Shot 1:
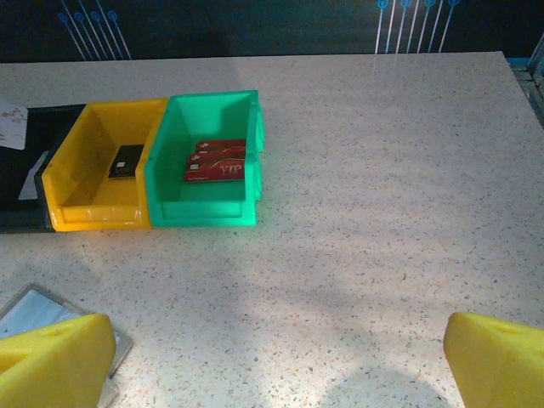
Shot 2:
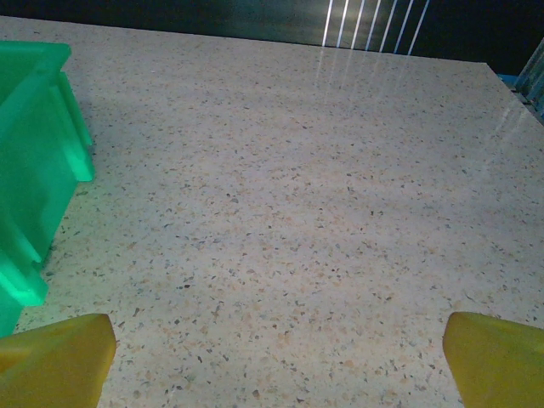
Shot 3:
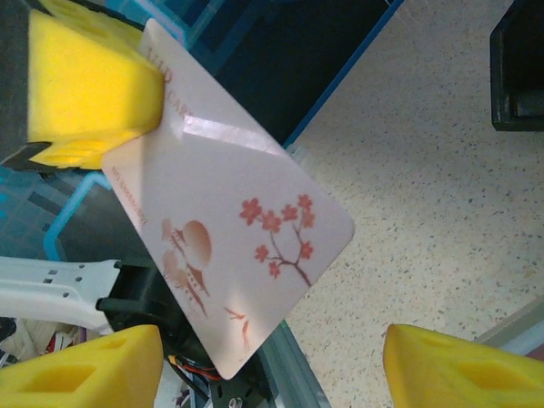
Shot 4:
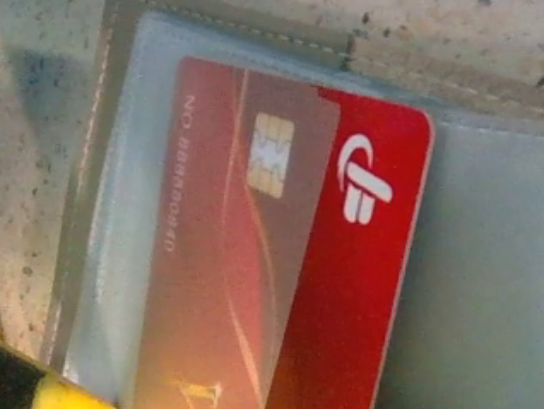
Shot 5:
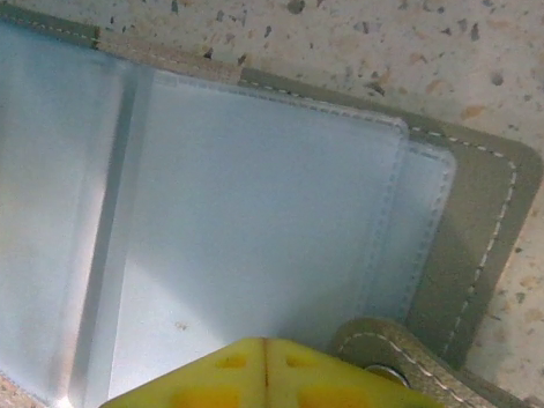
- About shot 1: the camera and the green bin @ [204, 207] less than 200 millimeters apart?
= No.
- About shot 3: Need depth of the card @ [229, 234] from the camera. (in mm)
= 82
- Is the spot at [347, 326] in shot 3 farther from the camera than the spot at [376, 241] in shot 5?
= Yes.
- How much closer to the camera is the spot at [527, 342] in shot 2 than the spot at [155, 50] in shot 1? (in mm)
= 607
